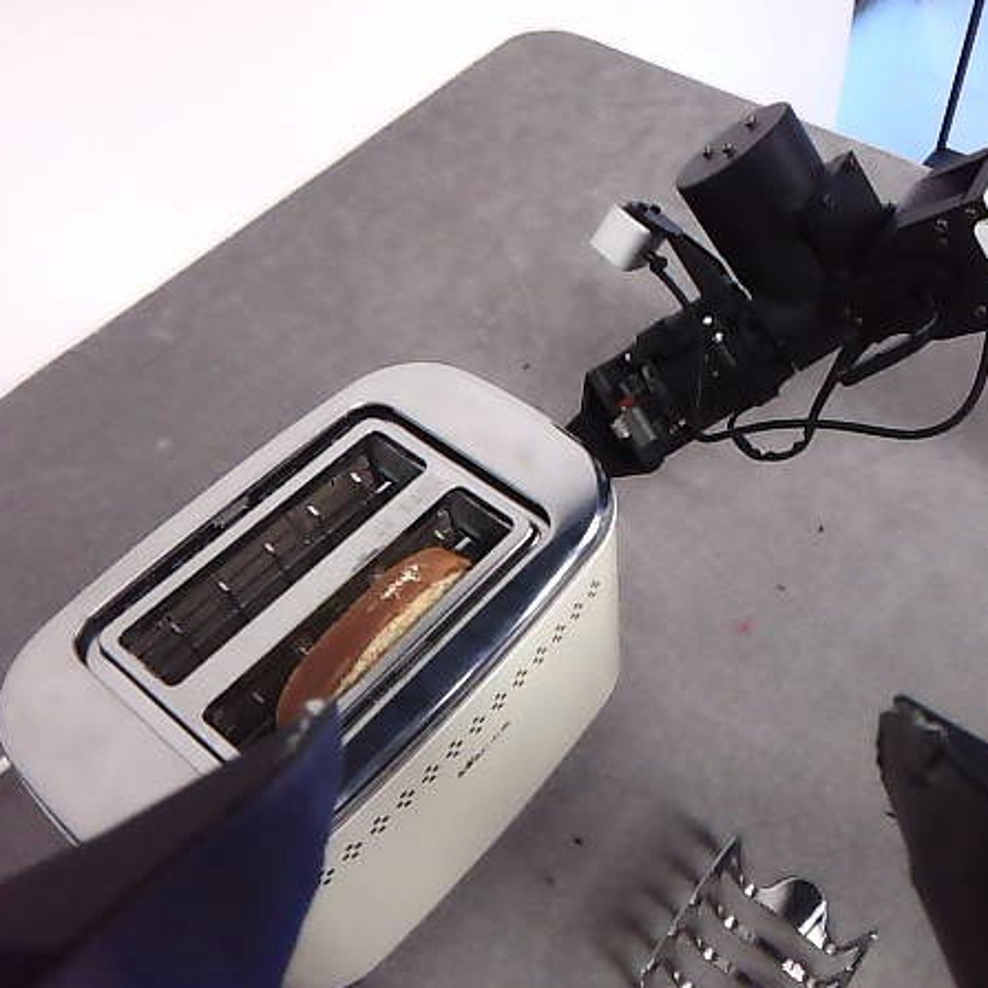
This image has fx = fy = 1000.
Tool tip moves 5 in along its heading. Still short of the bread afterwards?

Yes

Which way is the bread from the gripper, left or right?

Left

